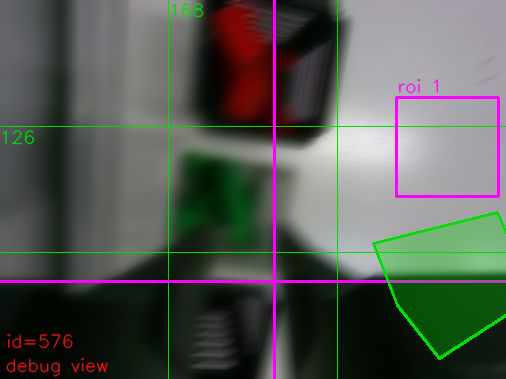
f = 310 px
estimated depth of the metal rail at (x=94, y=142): 29.6cm.
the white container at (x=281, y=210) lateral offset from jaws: Right 2.5cm.
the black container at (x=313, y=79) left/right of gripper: Right.
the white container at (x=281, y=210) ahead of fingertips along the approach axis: 4.4cm.
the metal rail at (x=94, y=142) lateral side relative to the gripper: Left.
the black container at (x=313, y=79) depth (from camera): 21.0cm.
